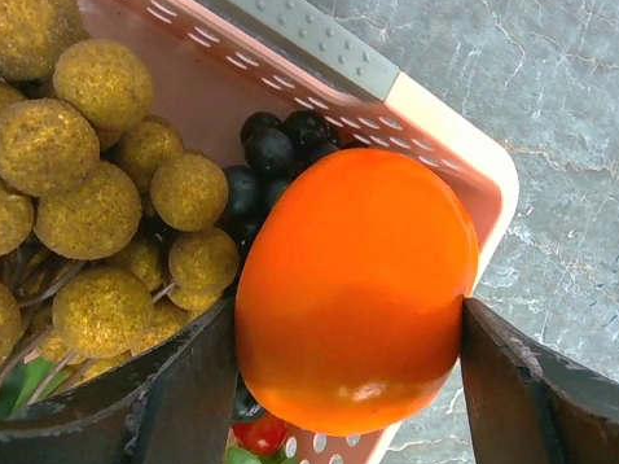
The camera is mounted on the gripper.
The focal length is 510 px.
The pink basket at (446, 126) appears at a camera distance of 0.155 meters.
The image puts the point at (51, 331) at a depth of 0.157 meters.
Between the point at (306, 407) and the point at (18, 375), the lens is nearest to the point at (306, 407).
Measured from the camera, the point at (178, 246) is 0.161 meters away.
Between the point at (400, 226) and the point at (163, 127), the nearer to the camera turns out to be the point at (400, 226).
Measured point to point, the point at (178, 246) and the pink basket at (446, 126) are 0.091 meters apart.
